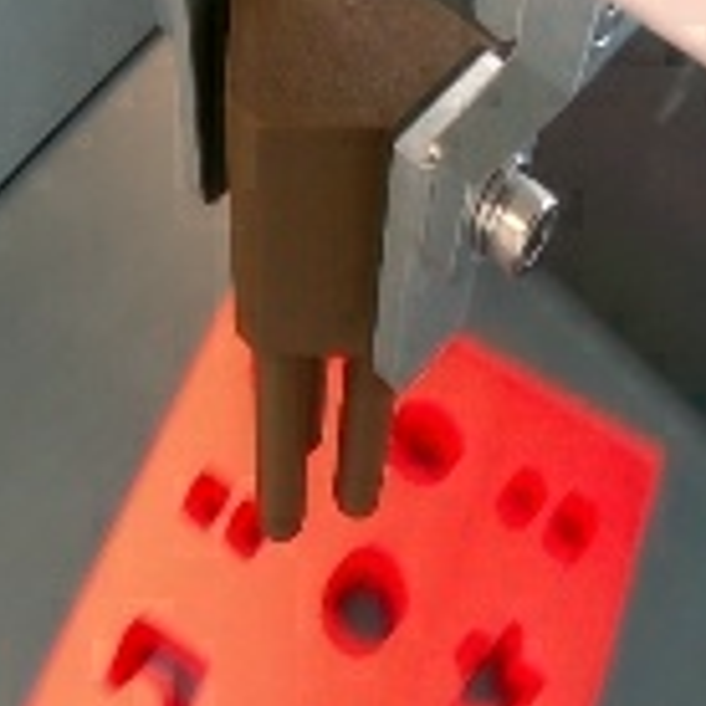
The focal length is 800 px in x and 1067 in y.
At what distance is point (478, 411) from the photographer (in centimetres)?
41.7

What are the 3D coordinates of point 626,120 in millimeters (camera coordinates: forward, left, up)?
(426, -139, 89)

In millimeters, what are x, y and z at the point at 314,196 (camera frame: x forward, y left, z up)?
(117, 6, 17)

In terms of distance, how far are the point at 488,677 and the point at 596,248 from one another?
193mm

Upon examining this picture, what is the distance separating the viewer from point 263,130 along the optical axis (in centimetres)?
11.1

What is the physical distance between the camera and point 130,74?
0.552m

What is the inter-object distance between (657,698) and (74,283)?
1.242 ft

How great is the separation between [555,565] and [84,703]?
22.9cm

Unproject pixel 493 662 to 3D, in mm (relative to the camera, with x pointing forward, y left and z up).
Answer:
(391, -68, -113)

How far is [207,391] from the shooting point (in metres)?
0.415

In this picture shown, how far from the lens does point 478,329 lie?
0.489 meters

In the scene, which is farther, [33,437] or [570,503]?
[33,437]

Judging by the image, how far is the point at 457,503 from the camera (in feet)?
1.309

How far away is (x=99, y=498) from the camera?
0.445 meters

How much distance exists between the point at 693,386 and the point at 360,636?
0.706 ft

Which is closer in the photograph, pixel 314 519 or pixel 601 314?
pixel 314 519

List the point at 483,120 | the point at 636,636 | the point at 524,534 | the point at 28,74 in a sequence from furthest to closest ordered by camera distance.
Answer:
1. the point at 28,74
2. the point at 636,636
3. the point at 524,534
4. the point at 483,120

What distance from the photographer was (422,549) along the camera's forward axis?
390 millimetres

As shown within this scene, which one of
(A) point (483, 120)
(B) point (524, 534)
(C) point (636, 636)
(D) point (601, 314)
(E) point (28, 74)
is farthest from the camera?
(E) point (28, 74)

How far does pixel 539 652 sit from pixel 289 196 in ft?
0.989

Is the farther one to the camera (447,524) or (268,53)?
(447,524)

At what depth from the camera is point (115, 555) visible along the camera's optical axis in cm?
38.3
